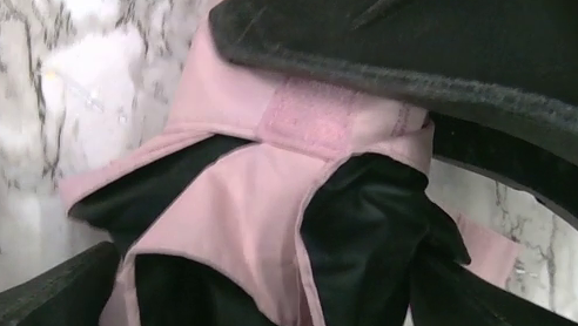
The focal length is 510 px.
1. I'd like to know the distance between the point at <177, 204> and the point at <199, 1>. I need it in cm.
8 cm
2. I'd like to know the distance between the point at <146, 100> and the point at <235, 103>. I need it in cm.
5 cm
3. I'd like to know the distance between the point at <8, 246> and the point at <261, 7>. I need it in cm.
10 cm
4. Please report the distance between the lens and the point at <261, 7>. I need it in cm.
11 cm
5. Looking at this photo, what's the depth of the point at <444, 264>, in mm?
120 mm
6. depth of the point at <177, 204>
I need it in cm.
10 cm
